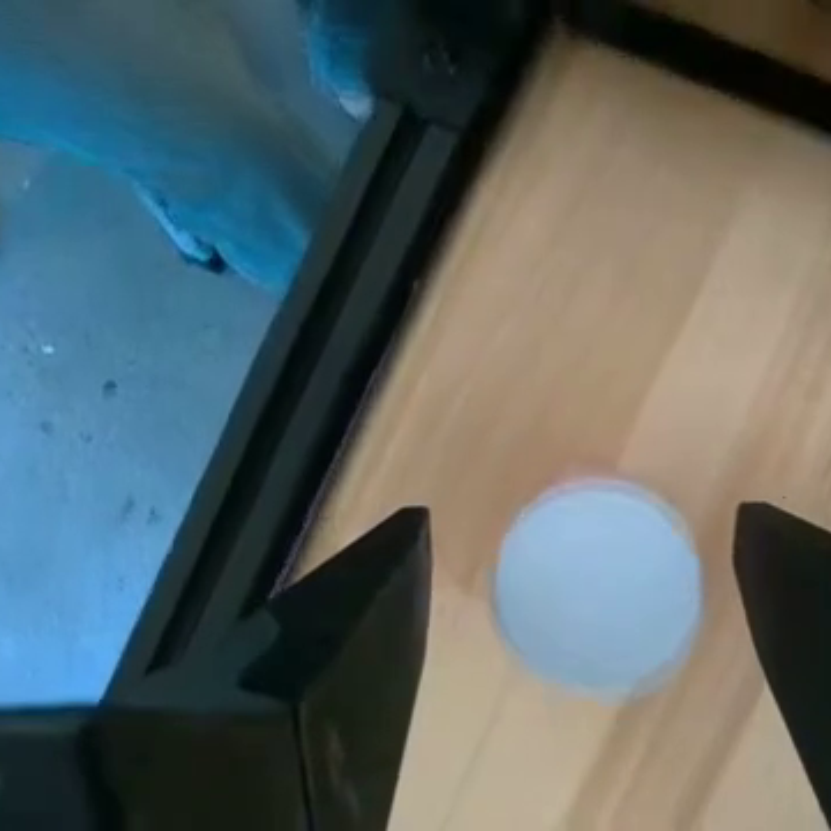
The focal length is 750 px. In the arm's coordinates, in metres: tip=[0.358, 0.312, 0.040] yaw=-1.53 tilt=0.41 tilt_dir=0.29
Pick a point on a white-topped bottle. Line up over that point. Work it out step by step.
White-topped bottle: pixel (596, 585)
Where the gripper would land: (599, 538)
Gap right in the picture ≈ 0.000 m
Gap up in the picture ≈ -0.003 m
Picture right, in the arm's axes = (cos(yaw), sin(yaw)) = (cos(-1.53), sin(-1.53)) = (0.041, -0.999)
Picture up, in the arm's axes = (-sin(yaw), cos(yaw)) = (0.999, 0.041)
Move = gap right * picture right + gap up * picture up = 0.000 * (0.041, -0.999) + (-0.003) * (0.999, 0.041) = (-0.003, 0.000) m
New position = tip + move = (0.358, 0.312) + (-0.003, 0.000) = (0.355, 0.312) m
Length of the move = sqrt((-0.003)^2 + 0.000^2) = 0.003 m
Lined up to begin with (within 0.02 m)? 0.003 < 0.02, so yes
